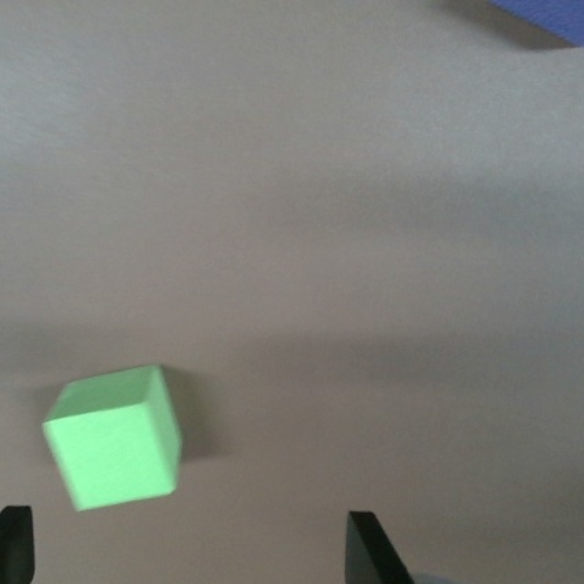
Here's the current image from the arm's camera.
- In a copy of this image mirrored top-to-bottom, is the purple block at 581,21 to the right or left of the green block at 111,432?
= right
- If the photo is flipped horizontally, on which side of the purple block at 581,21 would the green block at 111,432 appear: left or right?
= right
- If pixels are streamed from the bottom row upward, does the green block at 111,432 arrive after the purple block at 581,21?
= no
